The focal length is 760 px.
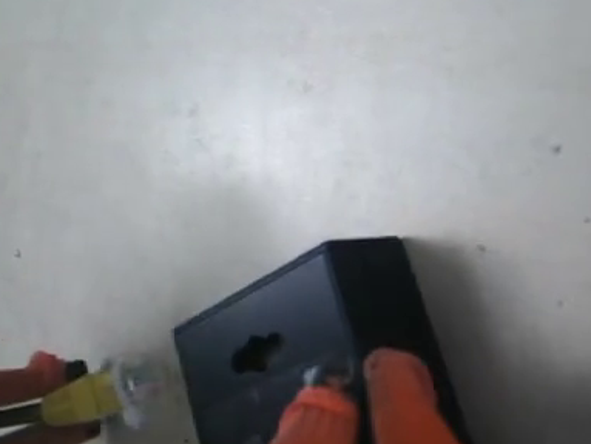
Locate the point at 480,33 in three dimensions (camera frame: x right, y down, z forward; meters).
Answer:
(0.035, -0.036, 0.142)

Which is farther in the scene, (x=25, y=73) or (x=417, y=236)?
(x=25, y=73)

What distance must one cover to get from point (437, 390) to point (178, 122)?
10.9 centimetres

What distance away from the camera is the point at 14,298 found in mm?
285

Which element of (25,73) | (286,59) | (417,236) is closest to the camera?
(417,236)

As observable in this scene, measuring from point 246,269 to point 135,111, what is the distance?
0.215 feet

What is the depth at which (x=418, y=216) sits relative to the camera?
154mm

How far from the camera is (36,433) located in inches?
8.69

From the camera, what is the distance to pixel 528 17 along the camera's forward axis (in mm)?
135

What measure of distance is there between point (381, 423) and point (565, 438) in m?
0.054

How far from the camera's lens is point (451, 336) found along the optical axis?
0.488ft

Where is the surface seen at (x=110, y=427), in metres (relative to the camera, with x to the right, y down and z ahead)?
(-0.056, 0.063, 0.241)

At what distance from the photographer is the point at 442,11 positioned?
148mm

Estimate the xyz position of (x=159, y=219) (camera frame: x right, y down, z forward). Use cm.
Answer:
(-3.8, -0.1, 22.0)

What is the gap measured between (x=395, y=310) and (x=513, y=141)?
0.039 meters

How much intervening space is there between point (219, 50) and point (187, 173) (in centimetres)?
3.5

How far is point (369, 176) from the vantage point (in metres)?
0.163

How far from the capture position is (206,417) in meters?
0.158

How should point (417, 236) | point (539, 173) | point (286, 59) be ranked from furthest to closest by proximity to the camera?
point (286, 59), point (417, 236), point (539, 173)

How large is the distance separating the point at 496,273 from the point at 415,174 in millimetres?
27

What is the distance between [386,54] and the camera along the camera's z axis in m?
0.159

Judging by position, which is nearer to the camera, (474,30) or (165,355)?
(474,30)

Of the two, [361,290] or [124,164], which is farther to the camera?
[124,164]
